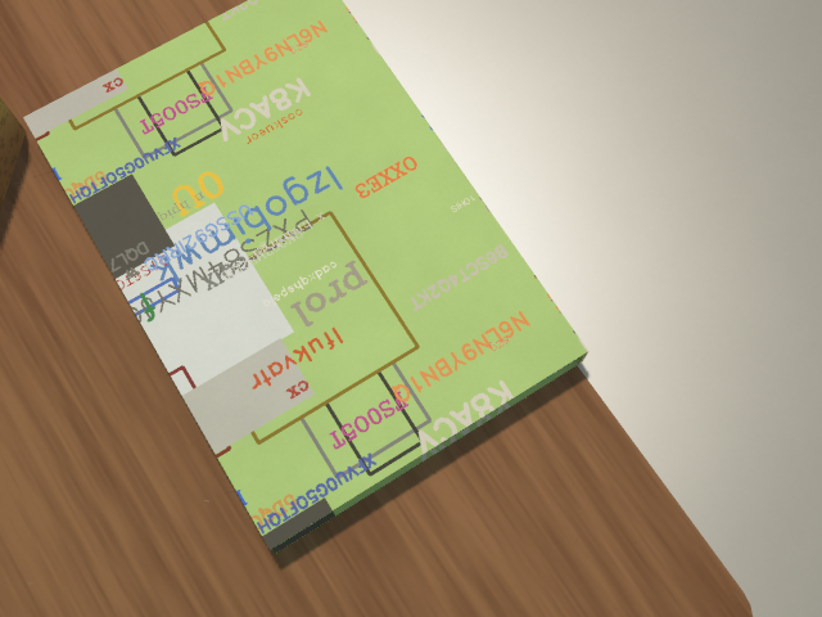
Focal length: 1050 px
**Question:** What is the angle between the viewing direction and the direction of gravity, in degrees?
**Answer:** 18 deg

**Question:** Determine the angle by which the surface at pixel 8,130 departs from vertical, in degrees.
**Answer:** 0 deg

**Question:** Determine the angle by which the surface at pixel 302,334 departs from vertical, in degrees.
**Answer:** 90 deg

